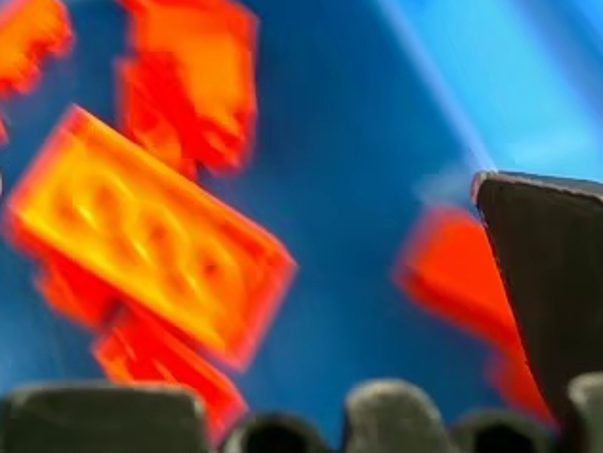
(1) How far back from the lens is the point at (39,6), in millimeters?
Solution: 194
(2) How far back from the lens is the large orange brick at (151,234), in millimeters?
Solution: 167
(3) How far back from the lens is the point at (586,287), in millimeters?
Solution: 84
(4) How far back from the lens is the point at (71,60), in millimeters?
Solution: 203
